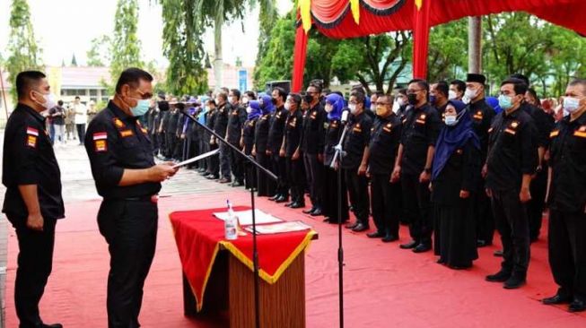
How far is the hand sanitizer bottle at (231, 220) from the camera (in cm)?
369.1
